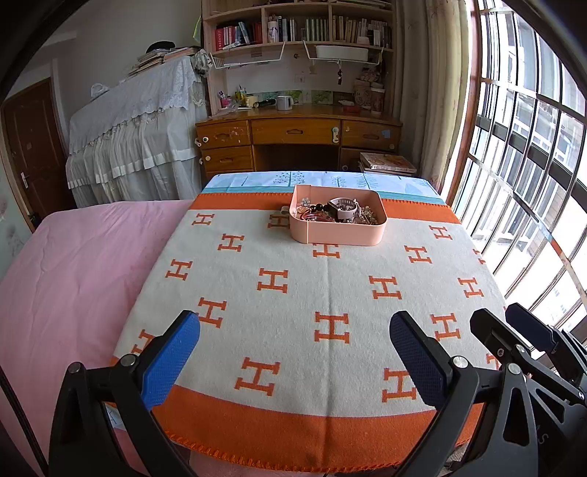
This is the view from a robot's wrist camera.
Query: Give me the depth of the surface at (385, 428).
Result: 6.9 inches
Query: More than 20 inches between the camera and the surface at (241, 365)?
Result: no
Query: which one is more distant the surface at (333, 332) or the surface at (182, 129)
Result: the surface at (182, 129)
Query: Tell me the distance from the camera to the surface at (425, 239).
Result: 15.7 inches
